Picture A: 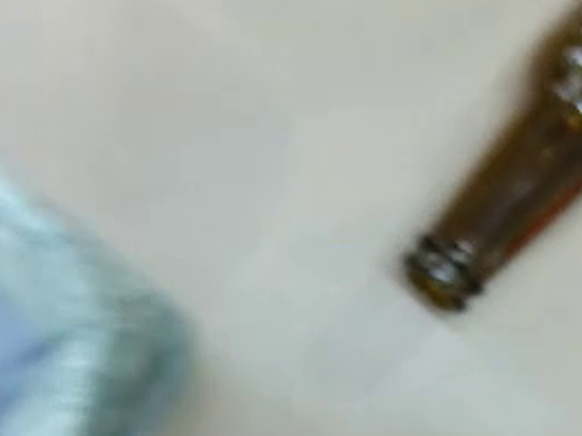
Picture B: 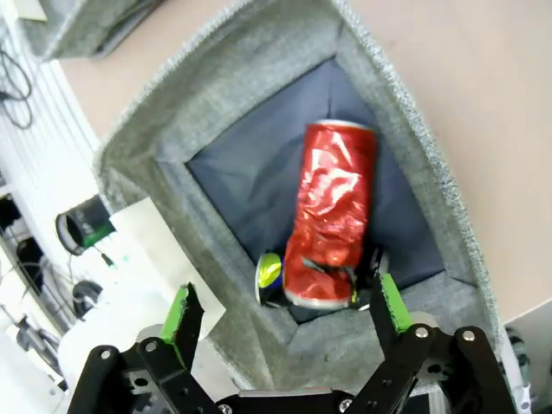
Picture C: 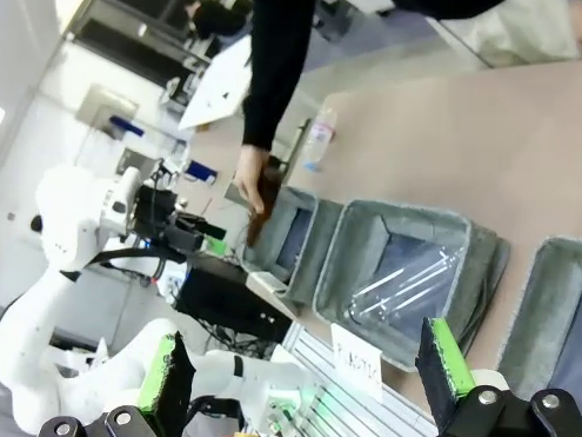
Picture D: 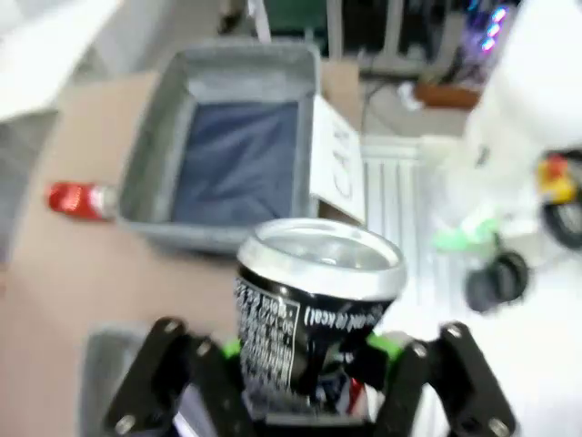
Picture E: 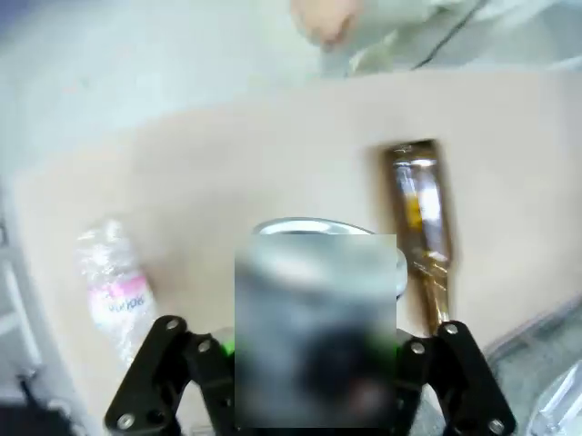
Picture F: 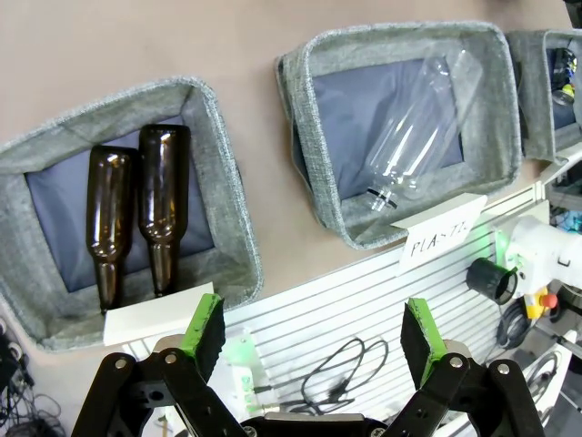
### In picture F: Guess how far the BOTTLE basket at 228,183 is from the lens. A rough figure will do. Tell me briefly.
Approximately 29 centimeters.

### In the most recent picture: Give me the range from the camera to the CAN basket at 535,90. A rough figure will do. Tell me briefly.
37 centimeters.

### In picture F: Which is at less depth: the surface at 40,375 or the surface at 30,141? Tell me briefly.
The surface at 30,141, it seems.

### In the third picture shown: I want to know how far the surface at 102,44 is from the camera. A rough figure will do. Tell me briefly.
The surface at 102,44 sits about 488 centimeters away.

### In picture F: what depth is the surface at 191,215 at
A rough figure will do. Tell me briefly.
The surface at 191,215 sits about 37 centimeters away.

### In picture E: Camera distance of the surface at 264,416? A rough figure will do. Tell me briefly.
It's roughly 8 centimeters from the lens.

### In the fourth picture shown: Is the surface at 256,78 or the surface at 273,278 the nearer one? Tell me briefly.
Closer: the surface at 273,278

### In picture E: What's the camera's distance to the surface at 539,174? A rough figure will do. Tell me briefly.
Somewhere near 30 centimeters.

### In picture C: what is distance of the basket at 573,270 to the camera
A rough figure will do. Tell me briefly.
About 44 centimeters.

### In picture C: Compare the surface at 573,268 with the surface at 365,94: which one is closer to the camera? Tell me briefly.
The surface at 573,268, it seems.

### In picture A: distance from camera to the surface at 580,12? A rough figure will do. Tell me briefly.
It's 30 centimeters away.

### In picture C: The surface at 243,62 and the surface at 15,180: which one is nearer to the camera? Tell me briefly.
Looks like the surface at 243,62.

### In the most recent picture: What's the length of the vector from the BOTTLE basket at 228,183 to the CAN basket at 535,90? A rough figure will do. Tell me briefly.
roughly 47 centimeters

